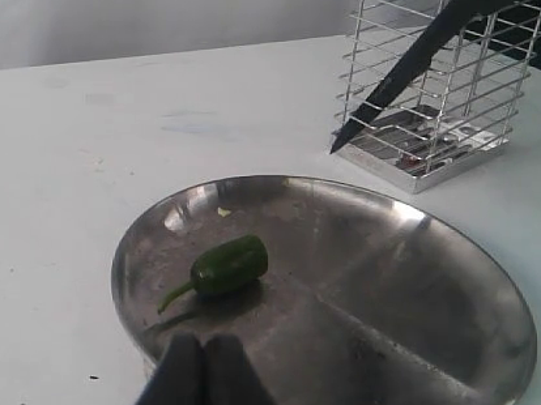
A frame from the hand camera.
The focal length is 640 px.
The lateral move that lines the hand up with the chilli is 2.0 cm right.
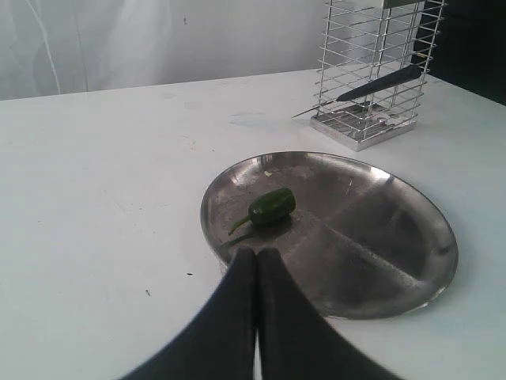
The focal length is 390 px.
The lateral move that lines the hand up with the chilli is 1.7 cm right.
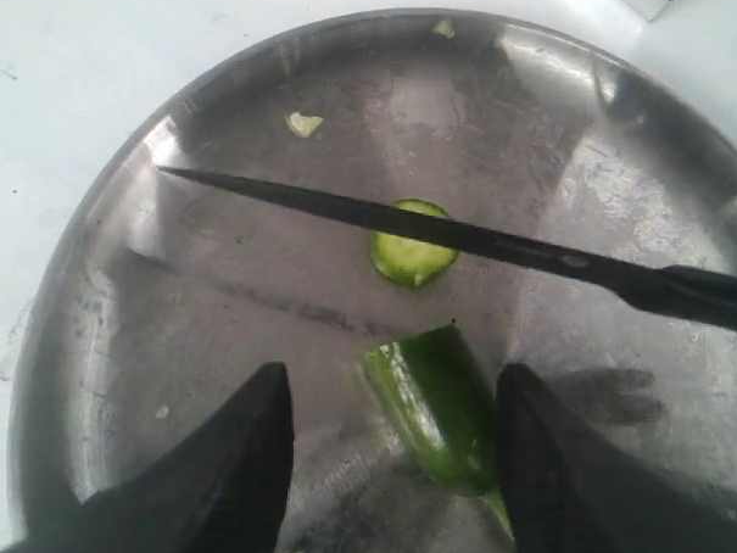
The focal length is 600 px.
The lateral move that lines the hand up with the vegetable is 1.1 cm right.
